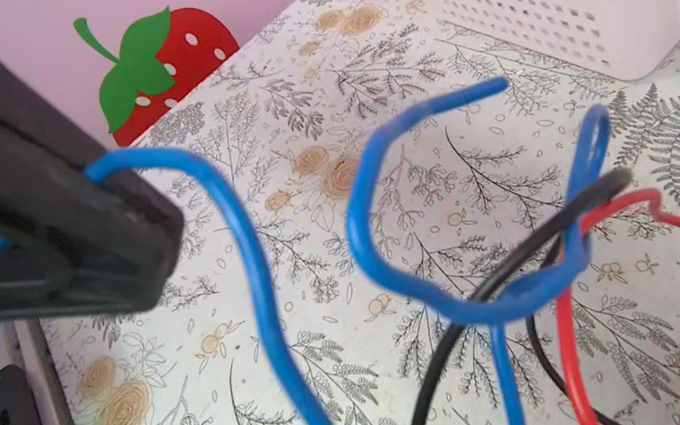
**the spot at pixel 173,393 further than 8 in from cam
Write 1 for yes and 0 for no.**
1

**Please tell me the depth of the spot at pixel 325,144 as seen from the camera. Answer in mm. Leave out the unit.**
424

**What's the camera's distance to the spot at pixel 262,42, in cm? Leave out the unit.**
56

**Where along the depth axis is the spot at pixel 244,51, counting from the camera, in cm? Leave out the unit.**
56

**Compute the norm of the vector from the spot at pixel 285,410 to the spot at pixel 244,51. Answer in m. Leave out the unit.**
0.37

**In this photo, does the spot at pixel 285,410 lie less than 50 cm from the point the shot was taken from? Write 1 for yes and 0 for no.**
1

